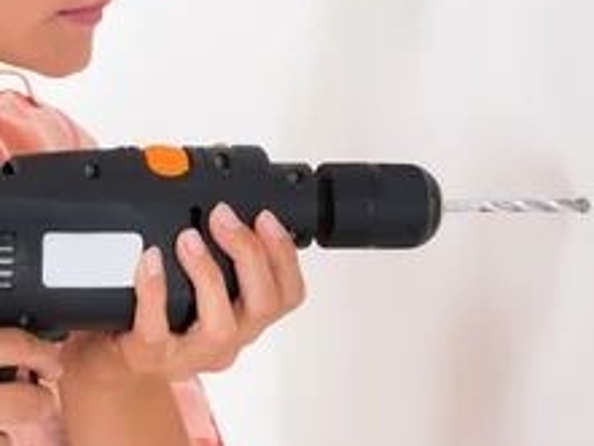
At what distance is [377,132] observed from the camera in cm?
126

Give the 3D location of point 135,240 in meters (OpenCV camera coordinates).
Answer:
(-0.08, 0.01, 0.95)

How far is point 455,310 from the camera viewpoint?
1.18 metres

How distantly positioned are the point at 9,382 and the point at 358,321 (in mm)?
393

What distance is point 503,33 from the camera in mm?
1083

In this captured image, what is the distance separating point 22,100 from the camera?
1.39 meters

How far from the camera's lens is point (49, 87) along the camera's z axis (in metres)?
1.92

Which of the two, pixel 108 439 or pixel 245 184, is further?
pixel 108 439

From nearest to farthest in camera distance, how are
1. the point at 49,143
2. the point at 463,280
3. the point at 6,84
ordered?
the point at 463,280 < the point at 49,143 < the point at 6,84

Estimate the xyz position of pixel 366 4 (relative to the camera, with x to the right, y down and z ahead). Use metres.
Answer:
(0.05, -0.14, 1.25)

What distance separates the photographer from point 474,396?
1.15 m

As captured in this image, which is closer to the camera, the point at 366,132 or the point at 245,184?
the point at 245,184

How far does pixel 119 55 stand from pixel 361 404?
0.53 m

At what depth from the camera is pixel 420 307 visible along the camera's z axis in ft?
4.01

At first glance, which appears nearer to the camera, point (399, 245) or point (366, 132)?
point (399, 245)

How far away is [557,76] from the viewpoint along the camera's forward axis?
3.38 ft

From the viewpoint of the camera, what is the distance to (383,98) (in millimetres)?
1244

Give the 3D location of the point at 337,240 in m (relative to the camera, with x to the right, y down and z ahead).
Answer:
(0.02, 0.01, 0.99)

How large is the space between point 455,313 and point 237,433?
0.42 metres

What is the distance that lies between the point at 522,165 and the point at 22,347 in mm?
306

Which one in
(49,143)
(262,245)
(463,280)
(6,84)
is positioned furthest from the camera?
(6,84)

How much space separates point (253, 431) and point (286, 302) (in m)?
0.55

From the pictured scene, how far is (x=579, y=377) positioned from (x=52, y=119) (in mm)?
515
